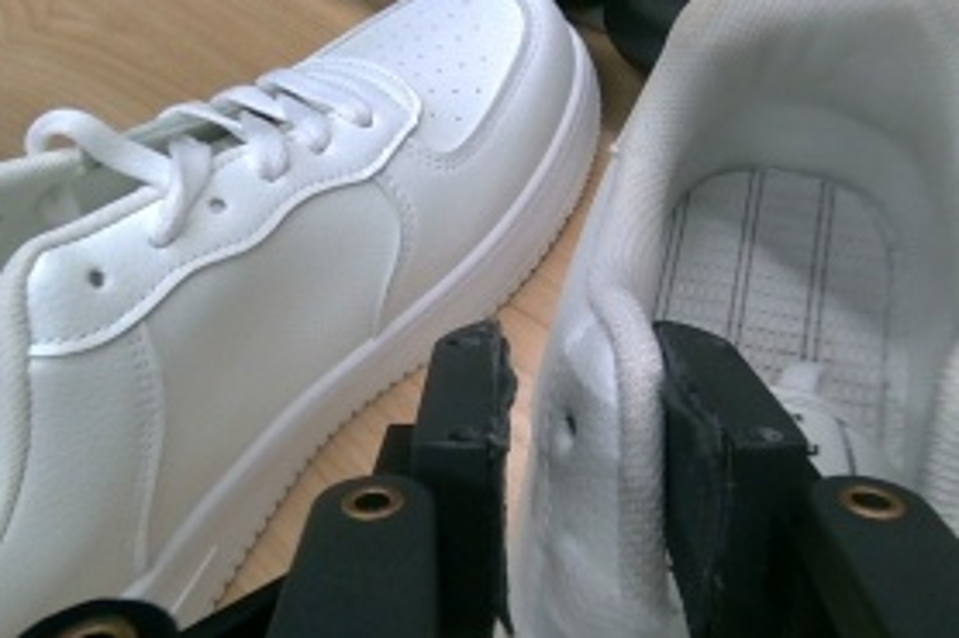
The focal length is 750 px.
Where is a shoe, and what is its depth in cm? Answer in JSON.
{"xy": [170, 284], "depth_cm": 15.4}
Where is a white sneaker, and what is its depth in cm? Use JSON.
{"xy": [808, 218], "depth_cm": 14.6}
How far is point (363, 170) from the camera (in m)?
0.188
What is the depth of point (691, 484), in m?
0.082
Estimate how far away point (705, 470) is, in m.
0.078
